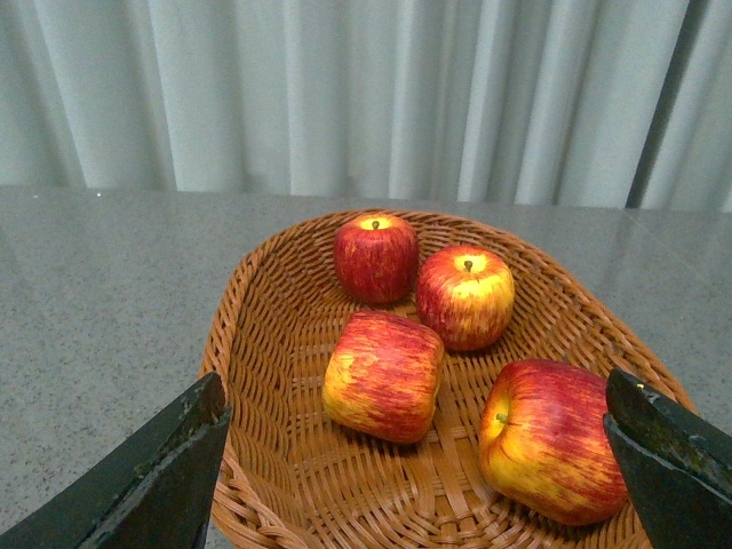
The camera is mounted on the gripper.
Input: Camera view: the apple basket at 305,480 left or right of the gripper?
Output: Left
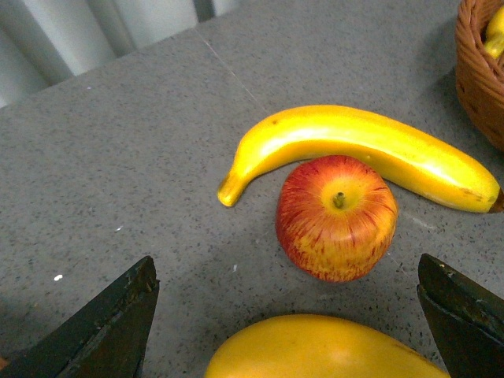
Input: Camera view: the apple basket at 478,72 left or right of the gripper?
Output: Right
